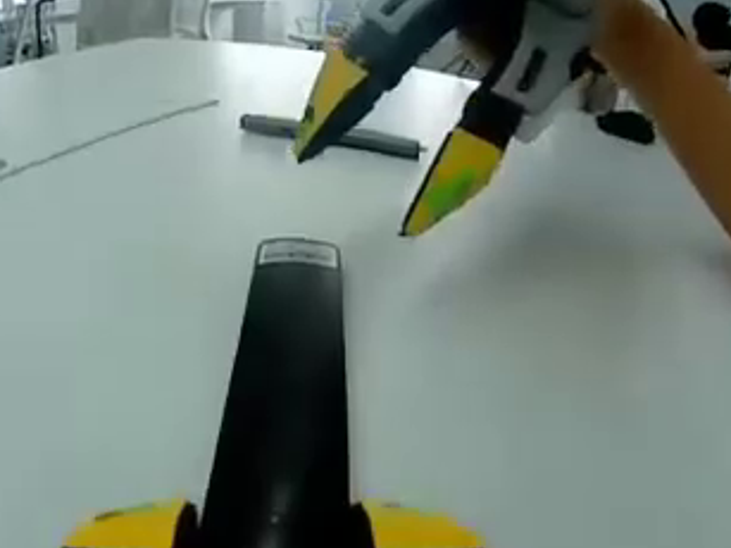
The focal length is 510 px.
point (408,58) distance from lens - 21.4 cm.
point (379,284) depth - 22.5 cm.
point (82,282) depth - 19.5 cm.
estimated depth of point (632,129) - 62.1 cm.
